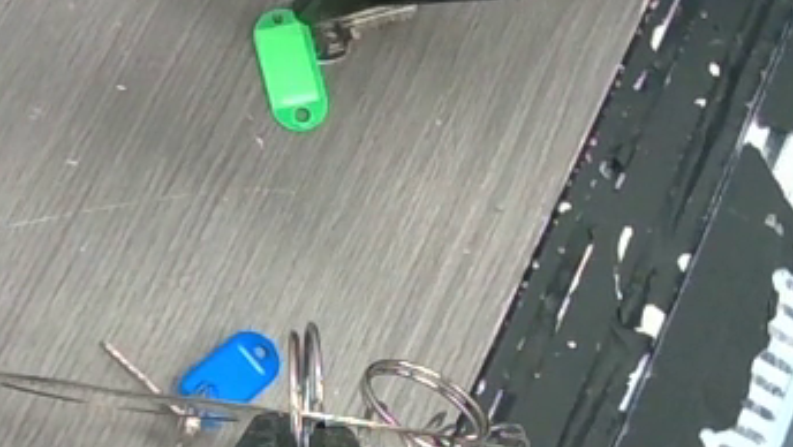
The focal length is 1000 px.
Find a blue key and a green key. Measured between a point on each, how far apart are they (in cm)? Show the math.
Blue key: pixel (233, 374), depth ≈ 36.3 cm
Green key: pixel (287, 51), depth ≈ 38.6 cm
Difference across the image ≈ 12.5 cm
Depth difference = 38.6 - 36.3 = 2.3 cm
Total distance = √(difference across the image² + depth difference²) = √(12.5² + 2.3²) = 12.7 cm
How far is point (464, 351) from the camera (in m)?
0.388
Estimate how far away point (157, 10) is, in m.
0.384
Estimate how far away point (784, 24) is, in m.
0.432
